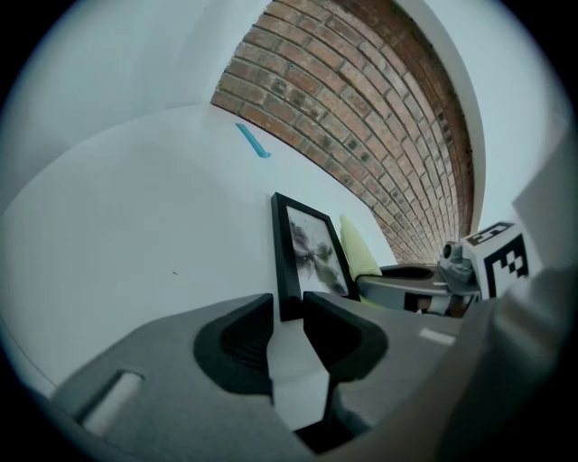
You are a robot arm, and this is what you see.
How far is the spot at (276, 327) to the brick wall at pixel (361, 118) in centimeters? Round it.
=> The spot at (276, 327) and the brick wall at pixel (361, 118) are 60 cm apart.
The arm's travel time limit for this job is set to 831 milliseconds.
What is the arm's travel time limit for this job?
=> The arm's travel time limit is 831 milliseconds.
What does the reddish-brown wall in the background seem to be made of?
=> It seems to be made of bricks joined with mortar.
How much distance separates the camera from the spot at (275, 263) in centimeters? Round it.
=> The picture puts the spot at (275, 263) at a depth of 13 cm.
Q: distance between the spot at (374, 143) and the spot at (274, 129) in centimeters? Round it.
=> The segment joining the spot at (374, 143) and the spot at (274, 129) has a length of 38 cm.
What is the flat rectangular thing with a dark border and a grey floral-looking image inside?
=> It is a framed picture.
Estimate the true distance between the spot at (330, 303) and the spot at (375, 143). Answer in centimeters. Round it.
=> The spot at (375, 143) lies at a distance from the spot at (330, 303) of about 60 cm.
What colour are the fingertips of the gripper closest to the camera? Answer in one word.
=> Black
